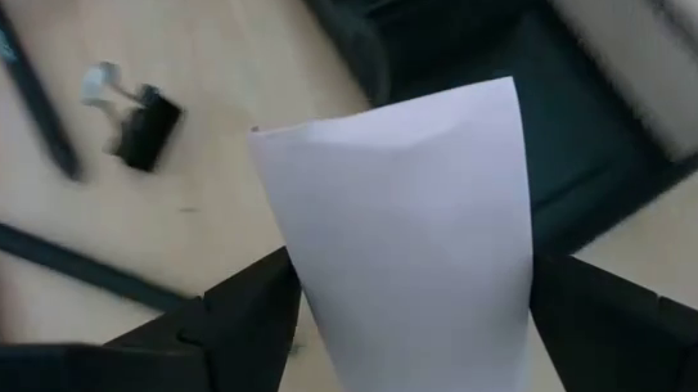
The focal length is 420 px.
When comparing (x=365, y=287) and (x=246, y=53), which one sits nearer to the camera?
(x=365, y=287)

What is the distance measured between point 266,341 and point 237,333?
0.014m

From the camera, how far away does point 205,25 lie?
0.201 meters

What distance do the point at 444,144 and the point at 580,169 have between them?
0.130 metres

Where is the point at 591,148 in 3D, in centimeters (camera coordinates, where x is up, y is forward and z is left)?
(2.1, 17.9, -10.9)

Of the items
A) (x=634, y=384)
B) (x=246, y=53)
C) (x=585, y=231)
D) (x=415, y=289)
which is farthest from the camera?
(x=246, y=53)

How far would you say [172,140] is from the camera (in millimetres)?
187

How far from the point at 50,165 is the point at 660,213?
26.9 cm

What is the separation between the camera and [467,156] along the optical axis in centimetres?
8.0

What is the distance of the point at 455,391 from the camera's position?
0.105 m

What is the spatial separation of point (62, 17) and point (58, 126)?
58 mm

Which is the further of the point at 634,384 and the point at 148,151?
the point at 148,151

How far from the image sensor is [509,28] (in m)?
0.191

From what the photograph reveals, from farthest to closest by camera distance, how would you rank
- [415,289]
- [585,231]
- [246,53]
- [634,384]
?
1. [246,53]
2. [585,231]
3. [415,289]
4. [634,384]

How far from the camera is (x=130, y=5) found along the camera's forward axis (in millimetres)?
204

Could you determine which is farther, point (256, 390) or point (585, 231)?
point (585, 231)

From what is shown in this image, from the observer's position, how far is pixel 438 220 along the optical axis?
0.082 m

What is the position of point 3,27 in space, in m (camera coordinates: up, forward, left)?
(0.077, 0.196, 0.158)

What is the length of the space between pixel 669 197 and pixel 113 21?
0.272m

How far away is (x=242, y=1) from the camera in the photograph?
20.4 centimetres

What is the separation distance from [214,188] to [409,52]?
0.328 ft

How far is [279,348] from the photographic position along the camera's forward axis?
3.50 inches

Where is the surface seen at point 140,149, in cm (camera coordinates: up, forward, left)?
(2.0, 18.0, 8.9)
